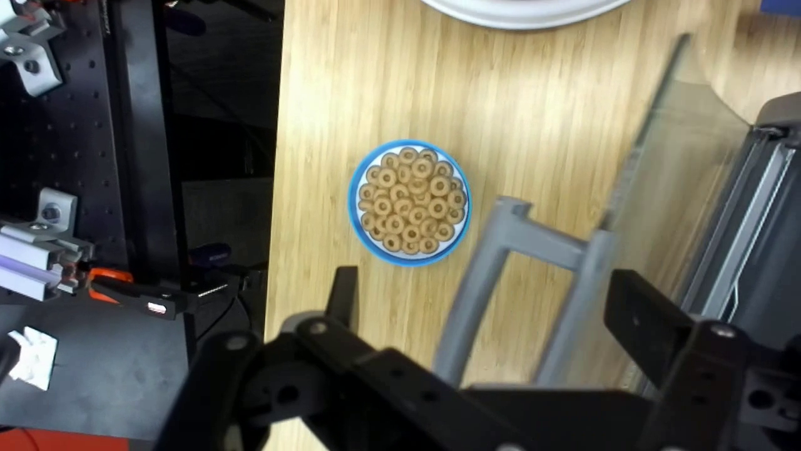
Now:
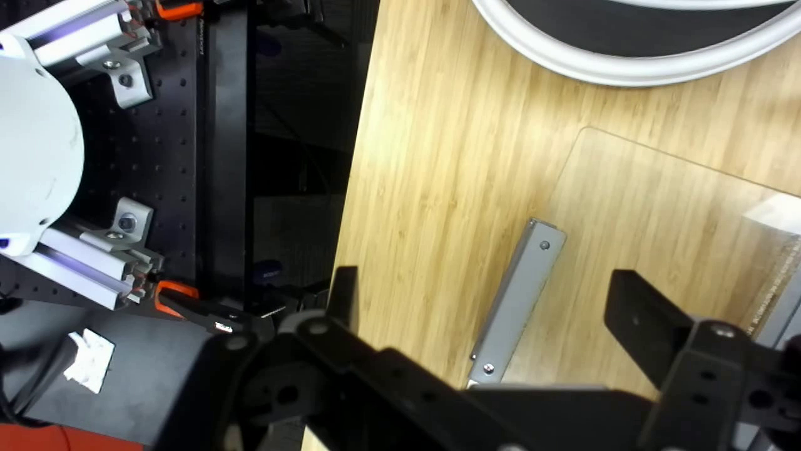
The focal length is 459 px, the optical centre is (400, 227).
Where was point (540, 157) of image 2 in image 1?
[458, 108]
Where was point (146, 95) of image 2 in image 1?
[55, 80]
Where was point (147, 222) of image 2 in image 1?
[72, 210]
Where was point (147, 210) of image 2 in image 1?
[71, 199]
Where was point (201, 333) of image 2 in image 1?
[143, 318]
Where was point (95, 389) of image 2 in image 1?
[43, 386]
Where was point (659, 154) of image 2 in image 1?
[569, 94]
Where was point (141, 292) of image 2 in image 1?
[73, 281]
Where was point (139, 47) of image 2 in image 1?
[40, 30]
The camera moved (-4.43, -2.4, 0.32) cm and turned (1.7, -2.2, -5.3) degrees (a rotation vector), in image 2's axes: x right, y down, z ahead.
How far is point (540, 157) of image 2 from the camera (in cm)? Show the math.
Match in image 1: (458, 108)
Lens distortion: small
Corrected for the turn = (458, 108) rotated by (-1.7, 2.2, 5.3) degrees = (486, 128)
Disparity in x = 486 - 540 = -54 px
Pixels from centre = 486 - 400 = 86 px
Depth = (focal length * move right - pixels from centre * move ahead) / disparity = (459 * (-4.43) - 86 * 0.32) / (-54) = (-2033.37 - 27.52) / (-54) = -2060.89 / (-54) = 38.2 cm
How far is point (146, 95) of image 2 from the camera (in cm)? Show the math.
Match in image 1: (55, 80)
Lens distortion: small
Corrected for the turn = (55, 80) rotated by (-1.7, 2.2, 5.3) degrees = (99, 69)
Disparity in x = 99 - 146 = -47 px
Pixels from centre = 99 - 400 = -301 px
Depth = (focal length * move right - pixels from centre * move ahead) / disparity = (459 * (-4.43) - (-301) * 0.32) / (-47) = (-2033.37 - (-96.32)) / (-47) = -1937.05 / (-47) = 41.2 cm
